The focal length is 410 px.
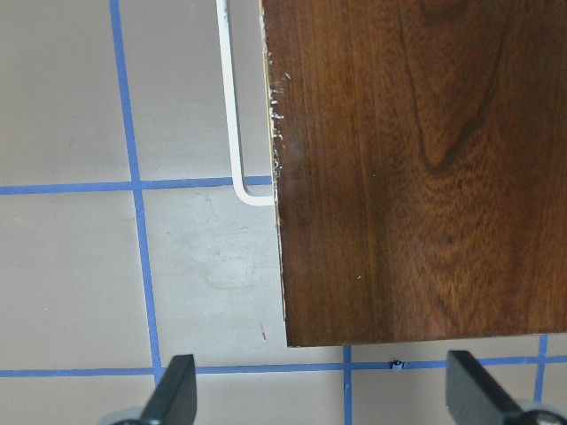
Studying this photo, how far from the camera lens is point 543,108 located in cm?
24.8

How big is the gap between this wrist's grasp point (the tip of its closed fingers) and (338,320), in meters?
0.12

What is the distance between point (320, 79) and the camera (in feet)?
0.81

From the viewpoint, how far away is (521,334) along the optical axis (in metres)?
0.28

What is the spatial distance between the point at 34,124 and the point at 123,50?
13.4 centimetres

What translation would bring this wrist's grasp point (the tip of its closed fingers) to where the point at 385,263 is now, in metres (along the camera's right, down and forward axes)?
(0.053, -0.025, 0.110)

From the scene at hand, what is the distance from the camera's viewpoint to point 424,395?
519mm

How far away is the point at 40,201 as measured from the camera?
1.581 ft

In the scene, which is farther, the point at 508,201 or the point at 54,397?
the point at 54,397

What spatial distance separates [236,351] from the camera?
1.688ft

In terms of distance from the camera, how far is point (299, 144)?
0.26m

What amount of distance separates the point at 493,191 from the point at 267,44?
0.17 meters

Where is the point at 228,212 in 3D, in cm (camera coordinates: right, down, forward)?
(-6.7, -0.1, 48.0)

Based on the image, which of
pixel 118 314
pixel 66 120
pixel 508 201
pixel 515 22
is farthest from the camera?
pixel 118 314

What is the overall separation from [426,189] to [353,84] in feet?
0.26

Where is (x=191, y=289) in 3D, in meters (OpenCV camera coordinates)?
(-0.114, 0.092, 0.500)

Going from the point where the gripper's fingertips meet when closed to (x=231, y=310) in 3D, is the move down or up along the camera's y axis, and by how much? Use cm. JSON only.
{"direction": "down", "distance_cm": 6.1}

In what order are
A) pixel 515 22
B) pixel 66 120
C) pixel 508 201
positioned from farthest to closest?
1. pixel 66 120
2. pixel 508 201
3. pixel 515 22

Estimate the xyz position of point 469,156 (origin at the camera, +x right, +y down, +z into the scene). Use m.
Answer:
(0.114, -0.036, 0.255)

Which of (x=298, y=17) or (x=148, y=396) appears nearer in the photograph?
(x=298, y=17)

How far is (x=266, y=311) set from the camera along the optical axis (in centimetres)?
50.3

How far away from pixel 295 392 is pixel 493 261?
345 millimetres

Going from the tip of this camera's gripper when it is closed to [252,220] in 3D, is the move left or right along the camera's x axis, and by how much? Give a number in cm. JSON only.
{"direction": "left", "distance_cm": 5.2}

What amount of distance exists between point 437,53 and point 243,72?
0.826ft

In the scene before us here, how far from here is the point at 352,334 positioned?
11.01 inches

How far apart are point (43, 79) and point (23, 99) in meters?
0.03

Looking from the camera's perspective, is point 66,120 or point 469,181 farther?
point 66,120
